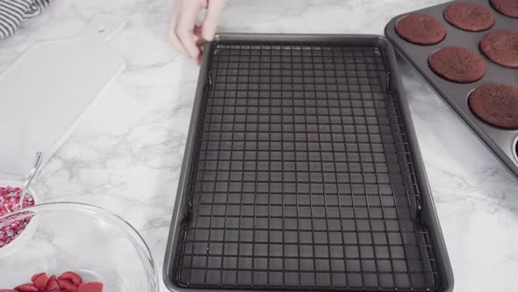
<question>What's the depth to the metal spoon? No need to be exact. Reply in plain English.</question>
<answer>The depth of the metal spoon is 72 centimeters.</answer>
